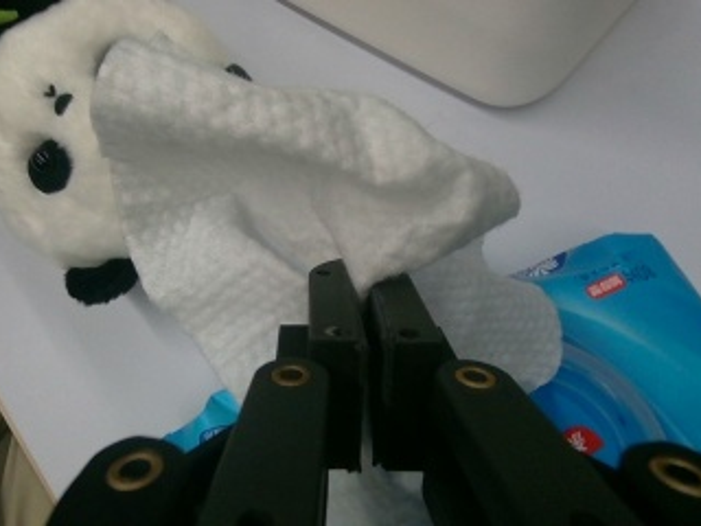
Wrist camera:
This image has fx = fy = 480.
Question: Which sits closer to the camera, the point at (220,415) or the point at (178,93), in this frame?
Options: the point at (220,415) | the point at (178,93)
Answer: the point at (178,93)

Question: Can you tell how far the point at (667,268) is from the camera?
Options: 6.9 inches | 12.3 inches
Answer: 6.9 inches

Question: Measure how much further back the point at (58,334) is relative to the point at (629,336).
Options: 1.1 inches | 0.6 inches | 3.7 inches | 2.0 inches
Answer: 3.7 inches

Question: Between the point at (667,268) and the point at (629,336), how far is it?
Options: 1.3 inches | 2.4 inches | 4.4 inches
Answer: 1.3 inches

